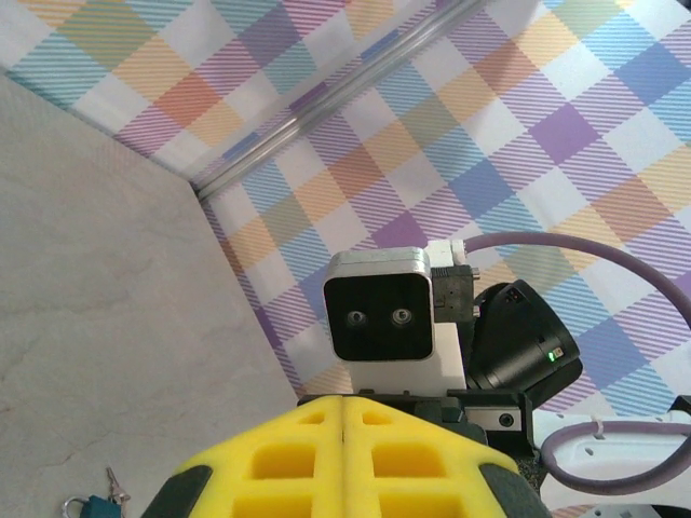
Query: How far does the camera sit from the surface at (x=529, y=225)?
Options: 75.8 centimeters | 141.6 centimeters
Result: 75.8 centimeters
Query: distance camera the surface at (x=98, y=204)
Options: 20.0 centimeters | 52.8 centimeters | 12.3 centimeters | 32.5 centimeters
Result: 52.8 centimeters
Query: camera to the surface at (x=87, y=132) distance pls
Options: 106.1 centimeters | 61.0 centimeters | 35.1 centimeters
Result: 61.0 centimeters
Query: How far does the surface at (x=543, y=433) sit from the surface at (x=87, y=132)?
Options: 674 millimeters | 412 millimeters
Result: 674 millimeters
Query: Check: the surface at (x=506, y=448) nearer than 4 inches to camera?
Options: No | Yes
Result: No
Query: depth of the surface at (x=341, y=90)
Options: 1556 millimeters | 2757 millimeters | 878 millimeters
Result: 878 millimeters
